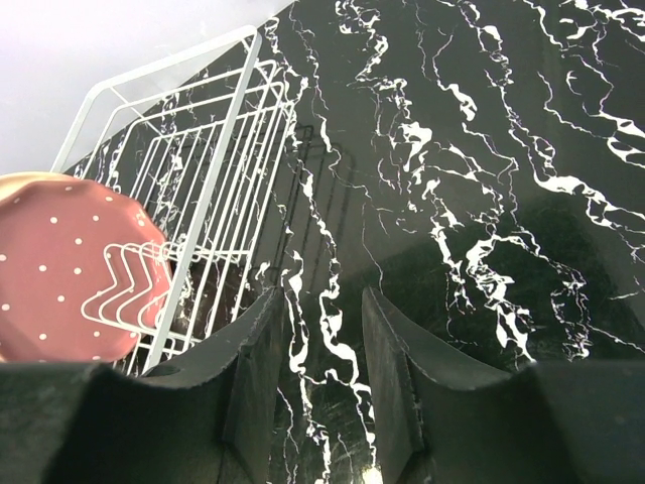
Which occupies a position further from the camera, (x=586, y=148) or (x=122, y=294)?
(x=122, y=294)

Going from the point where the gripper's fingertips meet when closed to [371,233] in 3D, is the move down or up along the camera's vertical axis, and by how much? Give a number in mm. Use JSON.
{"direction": "up", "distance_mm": 31}

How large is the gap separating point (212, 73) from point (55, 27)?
0.710 ft

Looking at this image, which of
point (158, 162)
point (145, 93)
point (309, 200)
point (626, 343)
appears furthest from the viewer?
point (145, 93)

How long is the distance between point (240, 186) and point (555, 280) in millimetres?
350

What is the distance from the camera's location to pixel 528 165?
0.32 m

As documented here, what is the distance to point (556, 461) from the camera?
0.105ft

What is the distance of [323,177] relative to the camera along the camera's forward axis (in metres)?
0.43

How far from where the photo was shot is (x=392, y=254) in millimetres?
352

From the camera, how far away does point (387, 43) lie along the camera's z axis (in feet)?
1.50

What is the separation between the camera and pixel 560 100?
32.9 cm

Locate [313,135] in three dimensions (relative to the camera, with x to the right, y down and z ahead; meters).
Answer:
(-0.015, -0.129, 0.460)

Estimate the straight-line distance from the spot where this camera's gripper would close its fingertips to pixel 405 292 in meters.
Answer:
0.20

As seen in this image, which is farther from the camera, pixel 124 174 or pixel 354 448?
pixel 124 174

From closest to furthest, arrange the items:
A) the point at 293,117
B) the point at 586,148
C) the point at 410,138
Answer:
1. the point at 586,148
2. the point at 410,138
3. the point at 293,117

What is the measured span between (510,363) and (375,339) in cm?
20.5

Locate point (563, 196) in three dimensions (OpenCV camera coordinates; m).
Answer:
(0.181, -0.038, 0.299)

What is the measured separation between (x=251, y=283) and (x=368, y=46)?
31.4 centimetres

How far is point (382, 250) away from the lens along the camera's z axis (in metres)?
0.36

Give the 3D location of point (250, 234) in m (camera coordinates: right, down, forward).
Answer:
(-0.087, -0.013, 0.450)

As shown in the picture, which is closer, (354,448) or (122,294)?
(354,448)

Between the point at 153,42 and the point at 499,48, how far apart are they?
1.647 ft

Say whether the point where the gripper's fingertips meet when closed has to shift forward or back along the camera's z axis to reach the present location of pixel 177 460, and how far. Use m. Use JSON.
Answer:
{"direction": "back", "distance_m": 0.095}

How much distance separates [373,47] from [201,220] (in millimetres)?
302

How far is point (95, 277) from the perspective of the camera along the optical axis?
416 mm

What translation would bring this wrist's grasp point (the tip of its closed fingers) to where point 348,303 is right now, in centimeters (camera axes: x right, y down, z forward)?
(2.1, 3.2, 20.6)

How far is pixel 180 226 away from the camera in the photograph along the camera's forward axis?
0.52m
